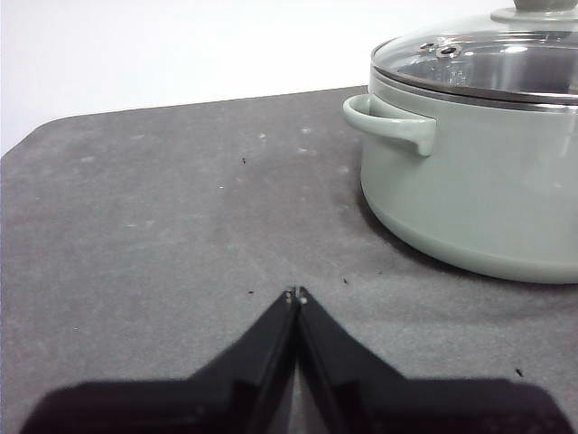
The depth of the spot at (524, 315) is 27 centimetres.
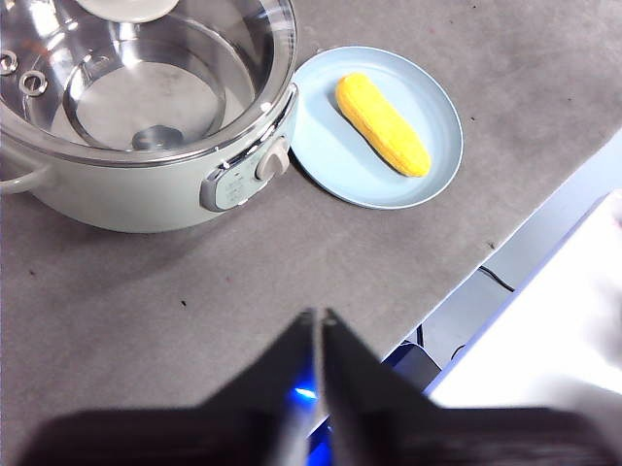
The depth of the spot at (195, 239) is 41 centimetres.
